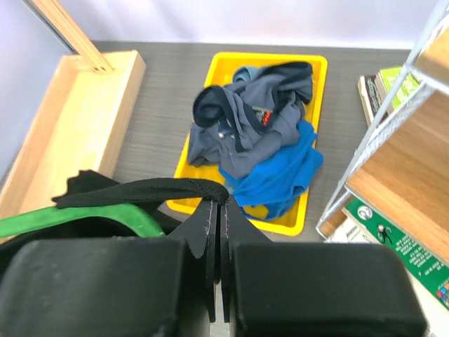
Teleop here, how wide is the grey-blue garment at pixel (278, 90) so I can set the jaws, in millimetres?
185
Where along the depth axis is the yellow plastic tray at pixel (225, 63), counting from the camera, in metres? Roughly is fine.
0.63
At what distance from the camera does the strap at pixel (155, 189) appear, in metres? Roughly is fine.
0.14
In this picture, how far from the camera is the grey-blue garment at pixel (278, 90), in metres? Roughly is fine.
0.48
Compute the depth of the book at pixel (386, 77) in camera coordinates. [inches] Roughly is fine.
21
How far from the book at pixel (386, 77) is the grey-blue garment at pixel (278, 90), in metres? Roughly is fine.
0.23
